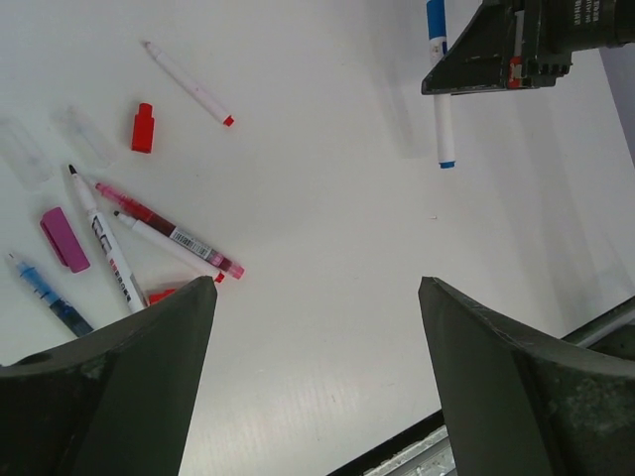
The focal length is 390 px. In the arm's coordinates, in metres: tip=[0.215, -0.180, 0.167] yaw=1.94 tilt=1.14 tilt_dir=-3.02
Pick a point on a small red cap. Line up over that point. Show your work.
Small red cap: pixel (144, 123)
Going straight down, the gripper lands at: (221, 303)
Gap right in the picture: about -0.062 m
Gap up in the picture: about 0.123 m
Picture right, in the arm's axes = (cos(yaw), sin(yaw)) = (cos(1.94), sin(1.94)) = (-0.361, 0.933)
Picture up, in the arm's axes = (-sin(yaw), cos(yaw)) = (-0.933, -0.361)
Move = gap right * picture right + gap up * picture up = -0.062 * (-0.361, 0.933) + 0.123 * (-0.933, -0.361) = (-0.092, -0.102) m
New position = tip + move = (0.215, -0.180) + (-0.092, -0.102) = (0.123, -0.282) m
Length of the move = sqrt((-0.092)^2 + (-0.102)^2) = 0.137 m
Already lined up (within 0.02 m)? 0.137 >= 0.02, so no
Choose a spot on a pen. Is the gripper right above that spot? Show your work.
Pen: pixel (63, 309)
Going straight down, the gripper lands at: (221, 303)
Gap right in the picture: about -0.098 m
Gap up in the picture: about -0.006 m
Picture right, in the arm's axes = (cos(yaw), sin(yaw)) = (cos(1.94), sin(1.94)) = (-0.361, 0.933)
Picture up, in the arm's axes = (-sin(yaw), cos(yaw)) = (-0.933, -0.361)
Move = gap right * picture right + gap up * picture up = -0.098 * (-0.361, 0.933) + (-0.006) * (-0.933, -0.361) = (0.041, -0.089) m
New position = tip + move = (0.215, -0.180) + (0.041, -0.089) = (0.256, -0.269) m
Length of the move = sqrt(0.041^2 + (-0.089)^2) = 0.098 m
Lined up (within 0.02 m)? 0.098 >= 0.02, so no
